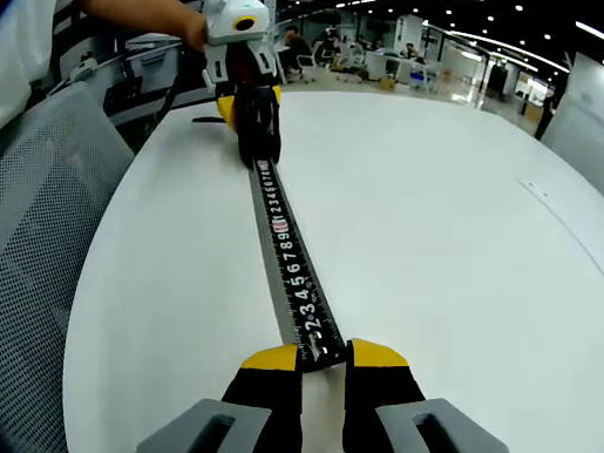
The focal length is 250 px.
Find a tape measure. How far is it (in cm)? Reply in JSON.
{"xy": [307, 325], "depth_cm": 12.3}
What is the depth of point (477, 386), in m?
0.100
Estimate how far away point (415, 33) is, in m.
4.410
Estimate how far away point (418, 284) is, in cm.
16.2
